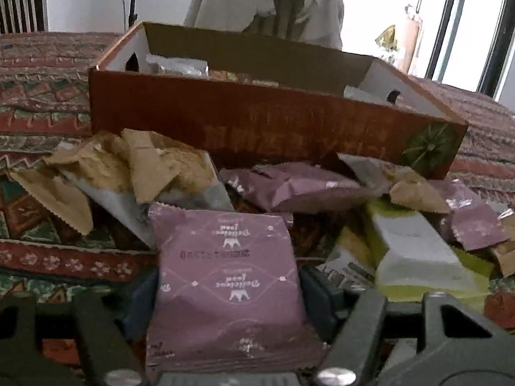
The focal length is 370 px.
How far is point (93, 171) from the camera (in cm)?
20.2
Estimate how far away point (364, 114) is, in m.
0.279
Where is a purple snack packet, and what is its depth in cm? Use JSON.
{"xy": [226, 263], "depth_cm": 14.3}
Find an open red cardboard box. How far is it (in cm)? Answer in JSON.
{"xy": [283, 122], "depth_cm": 27.8}
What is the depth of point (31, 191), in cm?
19.6
